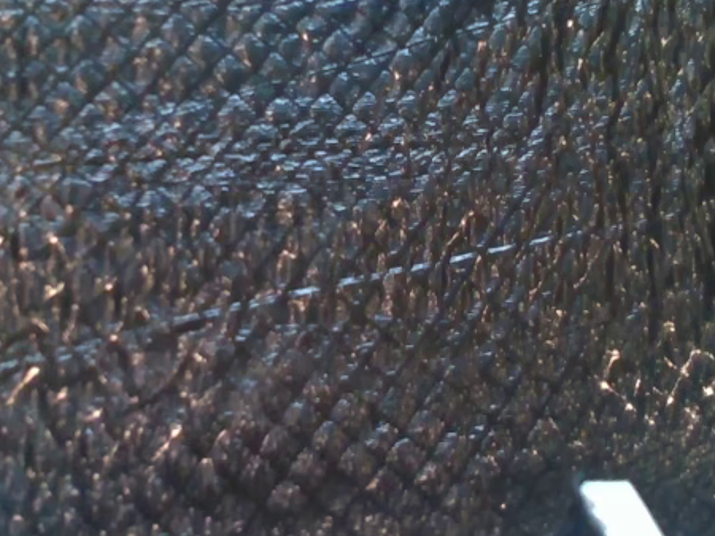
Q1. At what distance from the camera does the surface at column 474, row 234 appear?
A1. 10.2 inches

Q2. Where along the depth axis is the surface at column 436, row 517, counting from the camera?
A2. 9.4 inches

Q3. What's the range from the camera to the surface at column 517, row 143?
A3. 10.7 inches

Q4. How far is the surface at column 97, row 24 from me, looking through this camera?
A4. 9.7 inches

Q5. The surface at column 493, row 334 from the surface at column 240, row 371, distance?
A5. 2.6 inches

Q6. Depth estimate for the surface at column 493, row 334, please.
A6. 10.0 inches

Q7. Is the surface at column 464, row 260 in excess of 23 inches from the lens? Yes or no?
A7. no

